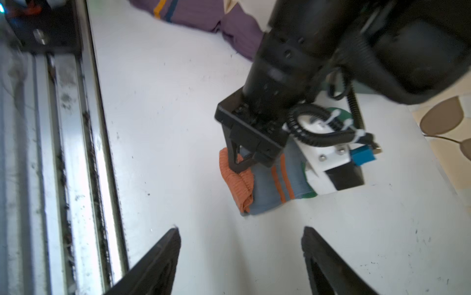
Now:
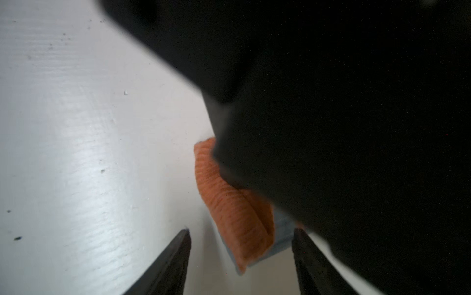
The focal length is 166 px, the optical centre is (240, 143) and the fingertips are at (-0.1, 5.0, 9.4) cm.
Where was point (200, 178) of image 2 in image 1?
[221, 167]
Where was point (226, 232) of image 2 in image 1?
[233, 194]
